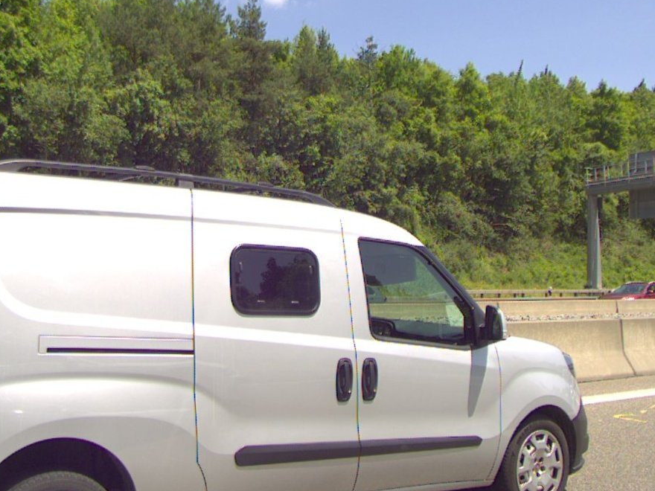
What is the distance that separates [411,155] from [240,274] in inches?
1874

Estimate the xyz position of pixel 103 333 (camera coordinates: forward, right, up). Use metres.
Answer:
(2.98, -0.94, -0.36)

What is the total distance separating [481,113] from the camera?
60082 millimetres

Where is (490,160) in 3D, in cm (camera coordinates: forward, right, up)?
(5630, 1162, 598)

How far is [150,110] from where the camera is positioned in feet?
125

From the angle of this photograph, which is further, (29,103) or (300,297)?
(29,103)

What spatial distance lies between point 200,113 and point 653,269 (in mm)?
39474

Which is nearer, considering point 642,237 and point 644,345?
point 644,345

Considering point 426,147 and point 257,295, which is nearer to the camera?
point 257,295

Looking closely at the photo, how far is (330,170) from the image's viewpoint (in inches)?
1784

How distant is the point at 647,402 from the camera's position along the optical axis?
8.91 metres

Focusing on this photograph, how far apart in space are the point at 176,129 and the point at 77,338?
41.1 metres

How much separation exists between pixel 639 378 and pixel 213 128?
32814 mm

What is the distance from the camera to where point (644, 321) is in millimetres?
12147

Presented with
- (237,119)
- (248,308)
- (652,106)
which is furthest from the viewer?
(652,106)

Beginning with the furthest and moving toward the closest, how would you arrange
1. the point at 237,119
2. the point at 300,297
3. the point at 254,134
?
the point at 254,134 → the point at 237,119 → the point at 300,297

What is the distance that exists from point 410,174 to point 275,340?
49.2 metres

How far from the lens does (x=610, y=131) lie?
67814mm

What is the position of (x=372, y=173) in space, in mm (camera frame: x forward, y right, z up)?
(47397, 2629, 4339)

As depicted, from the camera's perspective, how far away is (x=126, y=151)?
39.3 m

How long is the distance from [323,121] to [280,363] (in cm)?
4338

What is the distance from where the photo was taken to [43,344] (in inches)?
111

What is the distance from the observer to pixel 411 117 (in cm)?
5282
